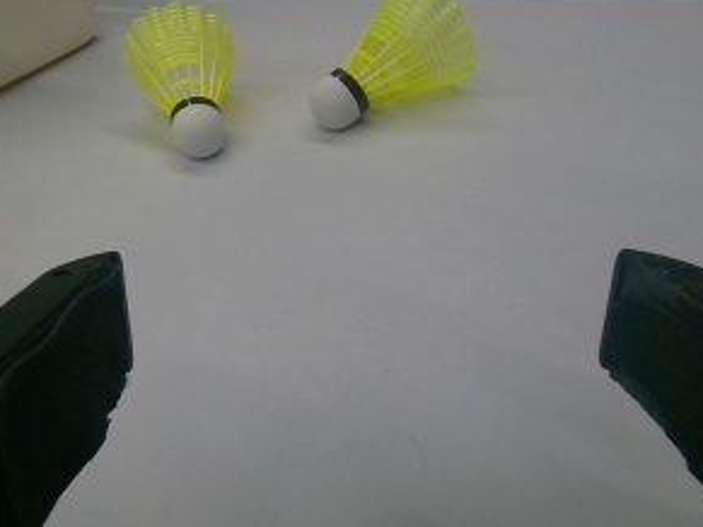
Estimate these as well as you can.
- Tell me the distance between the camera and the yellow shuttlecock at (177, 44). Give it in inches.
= 10.7
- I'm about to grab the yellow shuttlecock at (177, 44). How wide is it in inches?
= 2.0
